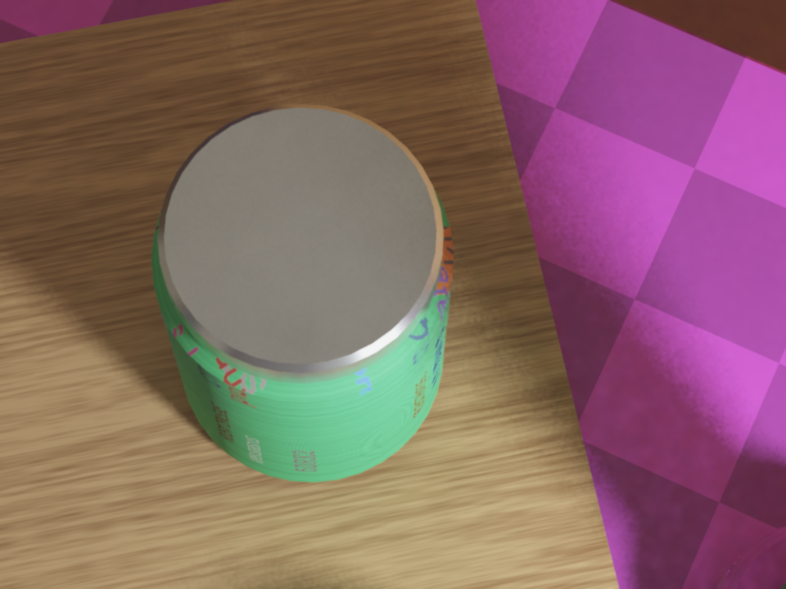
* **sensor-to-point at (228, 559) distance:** 71.0 cm
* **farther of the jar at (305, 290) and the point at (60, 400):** the point at (60, 400)
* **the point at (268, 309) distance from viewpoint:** 60.5 cm
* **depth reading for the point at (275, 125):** 62.2 cm
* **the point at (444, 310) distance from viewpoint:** 63.3 cm
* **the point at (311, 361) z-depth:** 60.0 cm
